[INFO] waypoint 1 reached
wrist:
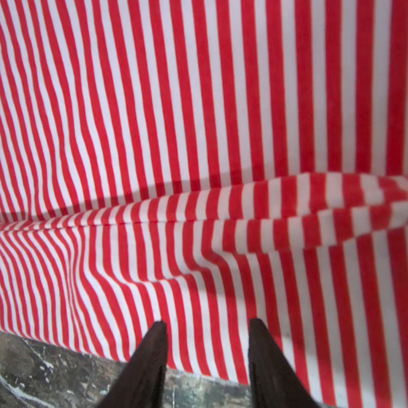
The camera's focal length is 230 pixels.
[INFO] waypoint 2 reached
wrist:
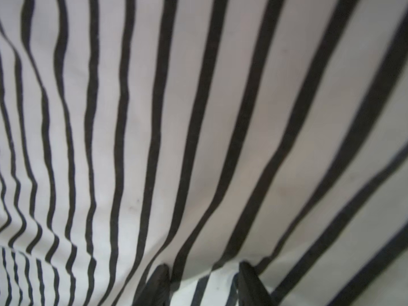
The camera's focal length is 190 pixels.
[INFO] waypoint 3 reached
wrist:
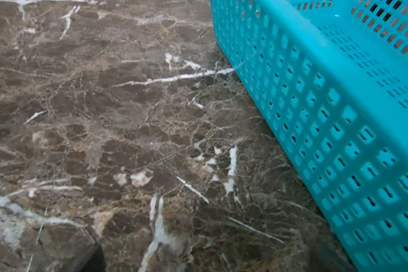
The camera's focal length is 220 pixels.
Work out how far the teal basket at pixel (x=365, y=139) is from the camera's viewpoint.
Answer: 9.4cm
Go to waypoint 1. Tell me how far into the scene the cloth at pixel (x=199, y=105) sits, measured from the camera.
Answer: 9.9cm
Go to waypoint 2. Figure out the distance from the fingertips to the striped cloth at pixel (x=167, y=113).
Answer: 7.4cm
